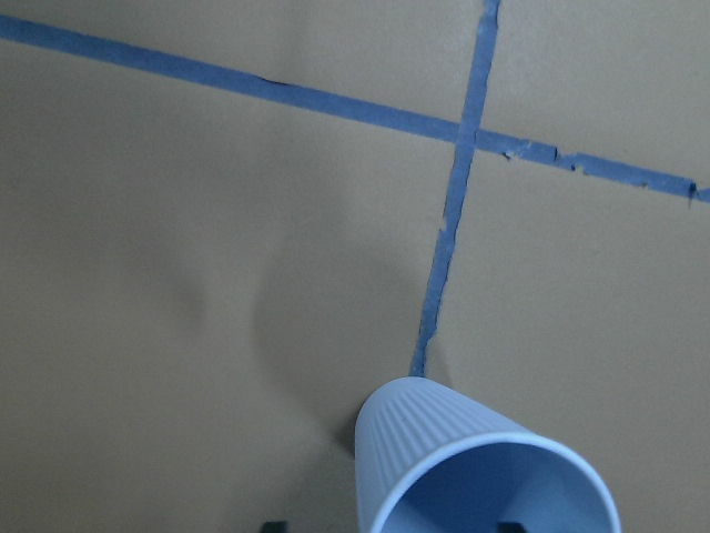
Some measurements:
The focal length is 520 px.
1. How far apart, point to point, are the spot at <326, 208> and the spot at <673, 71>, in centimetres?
19.3 cm.
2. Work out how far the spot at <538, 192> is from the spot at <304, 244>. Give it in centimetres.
12.0 cm.
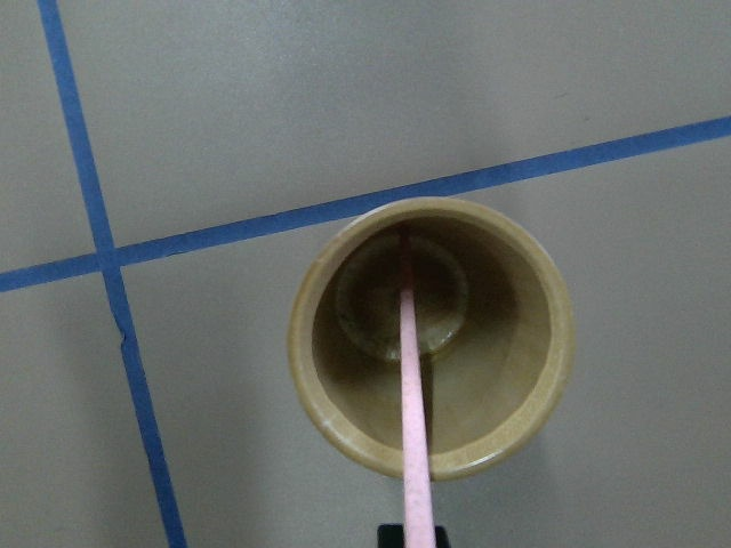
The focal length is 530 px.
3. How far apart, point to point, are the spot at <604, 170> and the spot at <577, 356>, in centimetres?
10.0 cm.
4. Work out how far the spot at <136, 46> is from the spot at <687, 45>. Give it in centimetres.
28.5 cm.
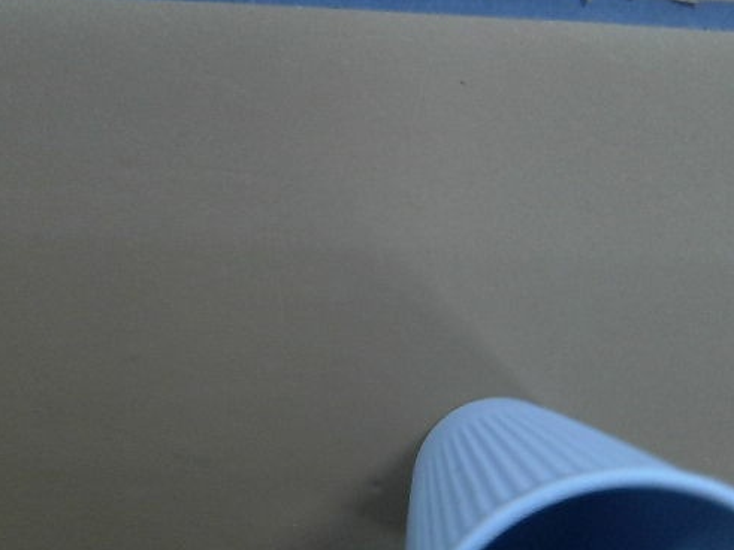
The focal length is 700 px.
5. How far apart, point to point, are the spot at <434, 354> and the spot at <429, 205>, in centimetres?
4.9 cm.
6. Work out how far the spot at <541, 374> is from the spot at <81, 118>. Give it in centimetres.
17.0 cm.
